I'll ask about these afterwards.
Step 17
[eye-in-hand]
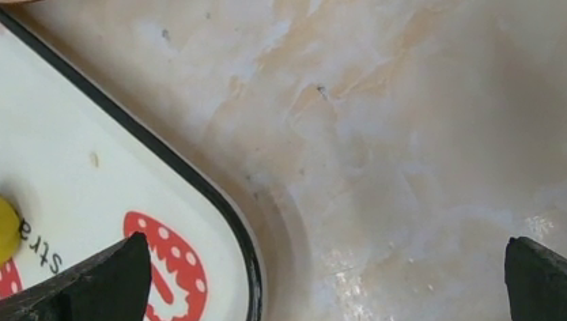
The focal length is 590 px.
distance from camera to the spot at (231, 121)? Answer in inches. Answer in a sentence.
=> The spot at (231, 121) sits about 9.6 inches away.
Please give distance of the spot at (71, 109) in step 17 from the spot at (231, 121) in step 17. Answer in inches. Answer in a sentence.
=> I get 4.0 inches.
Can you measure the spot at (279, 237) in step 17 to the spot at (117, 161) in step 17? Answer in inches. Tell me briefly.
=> Estimated: 3.7 inches.
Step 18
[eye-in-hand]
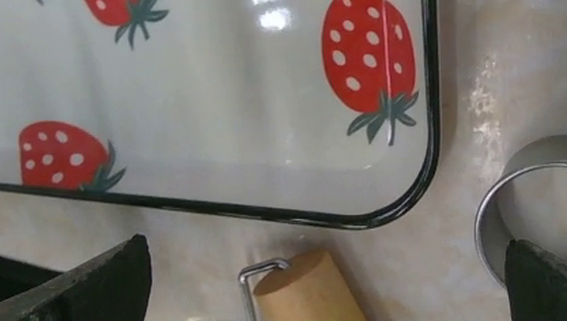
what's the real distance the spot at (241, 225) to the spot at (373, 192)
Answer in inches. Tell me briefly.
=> About 3.1 inches apart.
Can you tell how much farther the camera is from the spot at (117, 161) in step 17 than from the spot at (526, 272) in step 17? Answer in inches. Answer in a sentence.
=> The gap is 6.1 inches.
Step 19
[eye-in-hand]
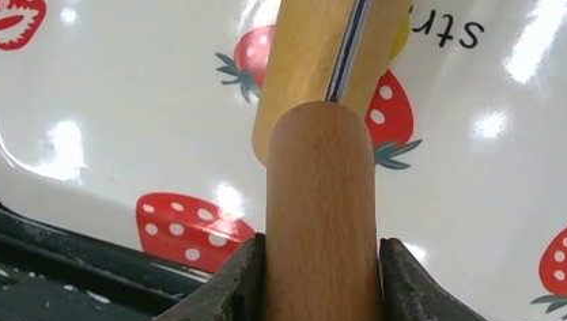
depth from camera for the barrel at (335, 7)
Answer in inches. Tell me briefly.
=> Roughly 6.8 inches.
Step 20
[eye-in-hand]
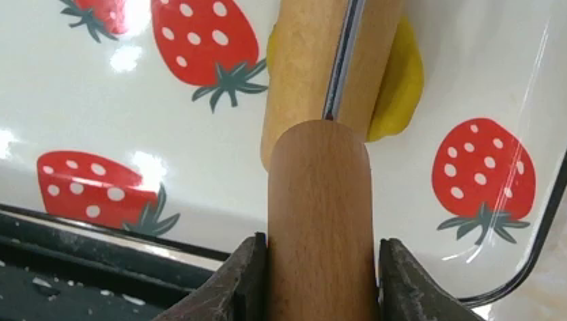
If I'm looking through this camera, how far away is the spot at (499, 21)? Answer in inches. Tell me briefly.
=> 8.4 inches.
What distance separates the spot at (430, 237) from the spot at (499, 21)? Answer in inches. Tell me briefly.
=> roughly 4.3 inches
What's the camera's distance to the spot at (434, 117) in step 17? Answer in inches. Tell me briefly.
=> Looks like 7.7 inches.
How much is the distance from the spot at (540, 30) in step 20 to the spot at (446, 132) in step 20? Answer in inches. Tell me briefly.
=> Looks like 2.2 inches.
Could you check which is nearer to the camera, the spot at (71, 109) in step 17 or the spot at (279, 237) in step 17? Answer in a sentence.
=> Pretty sure it's the spot at (279, 237) in step 17.
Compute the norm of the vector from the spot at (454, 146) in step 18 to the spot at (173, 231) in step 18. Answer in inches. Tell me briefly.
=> Around 6.6 inches.
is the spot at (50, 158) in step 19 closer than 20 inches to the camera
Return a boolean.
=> true
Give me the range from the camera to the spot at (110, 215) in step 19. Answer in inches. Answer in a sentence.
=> It's 12.8 inches away.
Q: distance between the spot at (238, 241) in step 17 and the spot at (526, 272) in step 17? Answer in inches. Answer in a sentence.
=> My estimate is 5.4 inches.
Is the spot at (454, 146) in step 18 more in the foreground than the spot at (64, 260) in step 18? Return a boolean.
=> true
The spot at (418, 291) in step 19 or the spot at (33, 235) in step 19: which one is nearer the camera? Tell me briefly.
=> Looks like the spot at (418, 291) in step 19.
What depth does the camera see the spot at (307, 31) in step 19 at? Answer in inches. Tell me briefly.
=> Roughly 7.1 inches.
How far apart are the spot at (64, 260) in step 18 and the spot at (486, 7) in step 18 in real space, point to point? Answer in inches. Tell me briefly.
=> Around 11.8 inches.
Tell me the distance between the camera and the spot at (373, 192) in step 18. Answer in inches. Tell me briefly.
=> Roughly 10.4 inches.
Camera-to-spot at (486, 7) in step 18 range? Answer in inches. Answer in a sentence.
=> The spot at (486, 7) in step 18 sits about 8.4 inches away.
